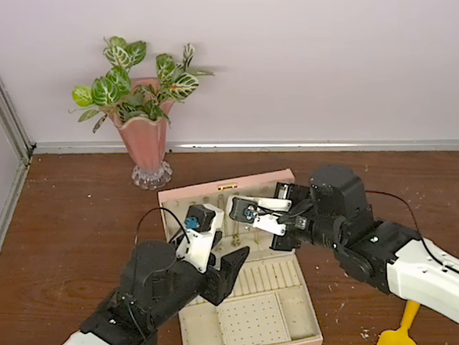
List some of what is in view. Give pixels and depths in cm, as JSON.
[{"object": "potted plant pink vase", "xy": [140, 108], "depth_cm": 103.4}]
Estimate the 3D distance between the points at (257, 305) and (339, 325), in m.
0.173
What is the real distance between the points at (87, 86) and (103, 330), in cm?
47.7
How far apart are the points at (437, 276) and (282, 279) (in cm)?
40.3
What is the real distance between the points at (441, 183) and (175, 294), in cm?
75.6
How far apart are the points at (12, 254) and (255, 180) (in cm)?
56.6
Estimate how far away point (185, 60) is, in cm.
98.6
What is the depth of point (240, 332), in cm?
86.0
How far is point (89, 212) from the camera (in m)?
1.128
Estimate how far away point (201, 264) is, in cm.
71.6
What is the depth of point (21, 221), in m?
1.114
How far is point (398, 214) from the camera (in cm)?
110.9
